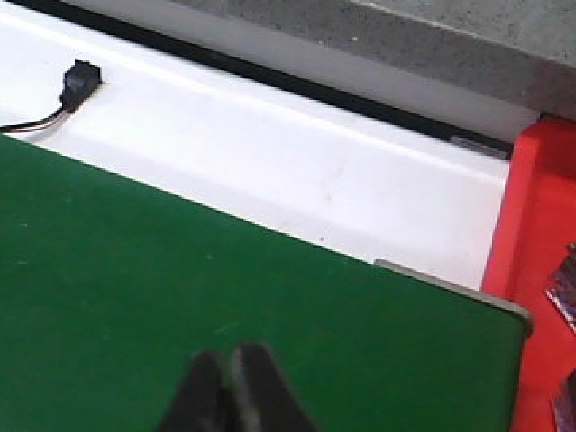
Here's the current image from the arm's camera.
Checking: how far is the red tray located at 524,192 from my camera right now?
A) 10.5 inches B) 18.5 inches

B

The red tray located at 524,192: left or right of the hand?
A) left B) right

B

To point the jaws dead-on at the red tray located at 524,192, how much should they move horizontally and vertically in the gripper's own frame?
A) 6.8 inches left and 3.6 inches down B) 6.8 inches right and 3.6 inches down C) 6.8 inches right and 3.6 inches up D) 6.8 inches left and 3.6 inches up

B

